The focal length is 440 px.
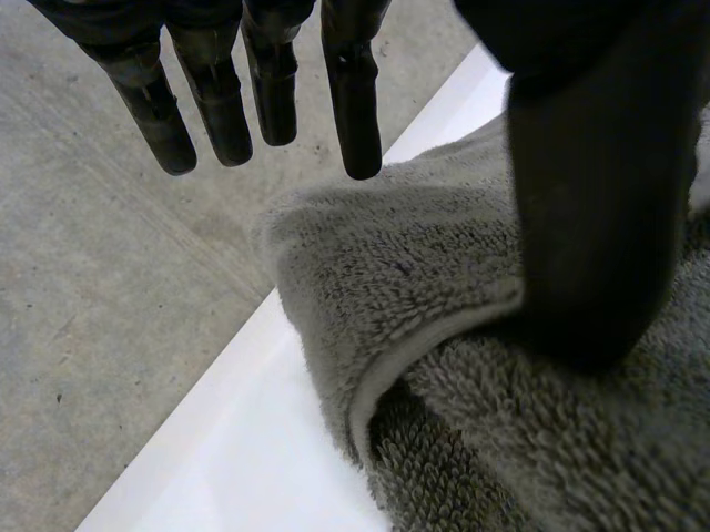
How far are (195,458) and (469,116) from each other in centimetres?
45.2

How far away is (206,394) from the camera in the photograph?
1.462 ft

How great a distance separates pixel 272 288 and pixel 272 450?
0.286 m

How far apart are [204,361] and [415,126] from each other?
1.434 ft

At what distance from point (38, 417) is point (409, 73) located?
0.664 metres

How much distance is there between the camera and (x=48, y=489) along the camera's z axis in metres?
0.430

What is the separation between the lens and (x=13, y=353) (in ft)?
1.393

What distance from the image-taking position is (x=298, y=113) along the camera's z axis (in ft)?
1.938

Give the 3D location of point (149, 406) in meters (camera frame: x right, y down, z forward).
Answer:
(-0.228, 0.151, 0.478)

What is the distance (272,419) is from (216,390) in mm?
138

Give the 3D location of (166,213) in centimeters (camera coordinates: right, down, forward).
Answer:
(-21.9, -6.5, 50.2)

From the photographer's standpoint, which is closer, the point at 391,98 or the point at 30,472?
the point at 30,472

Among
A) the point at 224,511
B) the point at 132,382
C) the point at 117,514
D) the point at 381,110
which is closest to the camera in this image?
the point at 224,511

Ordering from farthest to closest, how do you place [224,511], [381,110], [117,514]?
[381,110] → [117,514] → [224,511]

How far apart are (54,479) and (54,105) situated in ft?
1.264

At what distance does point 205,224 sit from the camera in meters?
0.522

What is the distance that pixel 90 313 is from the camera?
45.8 cm

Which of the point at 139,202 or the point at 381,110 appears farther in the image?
the point at 381,110

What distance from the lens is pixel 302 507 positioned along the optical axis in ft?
0.782

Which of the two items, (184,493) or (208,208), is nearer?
(184,493)

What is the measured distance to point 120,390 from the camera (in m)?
0.466

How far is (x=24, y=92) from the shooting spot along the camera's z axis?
0.445 meters

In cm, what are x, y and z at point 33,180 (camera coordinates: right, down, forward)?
(-33.1, -9.2, 44.3)
